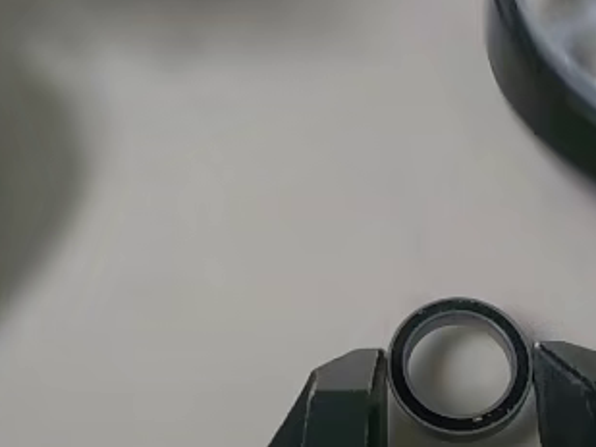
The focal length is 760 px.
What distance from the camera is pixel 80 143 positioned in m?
0.144

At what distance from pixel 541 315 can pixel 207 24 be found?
8.9cm

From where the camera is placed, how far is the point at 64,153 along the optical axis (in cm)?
14.3

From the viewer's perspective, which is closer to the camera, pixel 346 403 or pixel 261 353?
pixel 346 403

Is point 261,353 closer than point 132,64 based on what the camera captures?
Yes

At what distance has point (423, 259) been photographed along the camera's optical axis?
0.120 meters

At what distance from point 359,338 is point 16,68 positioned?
0.297 feet

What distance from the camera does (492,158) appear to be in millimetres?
128

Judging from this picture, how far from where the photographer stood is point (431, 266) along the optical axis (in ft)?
0.390

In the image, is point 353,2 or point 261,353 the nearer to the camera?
point 261,353

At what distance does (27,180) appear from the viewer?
140mm

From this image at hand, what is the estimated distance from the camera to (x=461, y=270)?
11.8 centimetres

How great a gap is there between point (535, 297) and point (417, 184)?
0.028 meters

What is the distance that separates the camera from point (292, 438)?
75 millimetres

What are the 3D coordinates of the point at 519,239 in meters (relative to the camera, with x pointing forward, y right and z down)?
(0.119, 0.036, 0.003)

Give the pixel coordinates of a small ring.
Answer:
(458, 367)

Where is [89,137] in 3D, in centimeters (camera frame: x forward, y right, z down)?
(14.4, -3.7, -1.5)

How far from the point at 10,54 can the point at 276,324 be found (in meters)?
0.083
